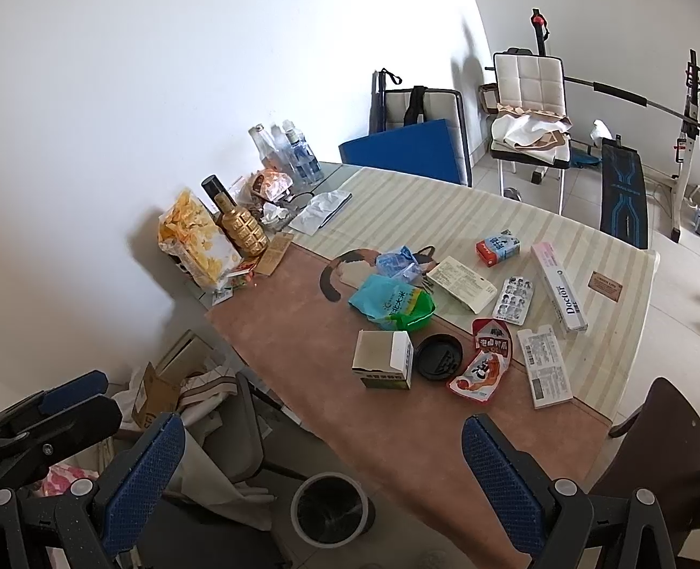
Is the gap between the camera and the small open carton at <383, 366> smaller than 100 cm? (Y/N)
Y
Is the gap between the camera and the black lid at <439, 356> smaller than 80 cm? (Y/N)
Y
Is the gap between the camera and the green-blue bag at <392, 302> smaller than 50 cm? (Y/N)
N
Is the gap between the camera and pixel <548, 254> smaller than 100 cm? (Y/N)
Y
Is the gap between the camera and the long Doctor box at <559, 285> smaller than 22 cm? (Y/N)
N
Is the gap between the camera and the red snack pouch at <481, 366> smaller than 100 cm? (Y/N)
Y
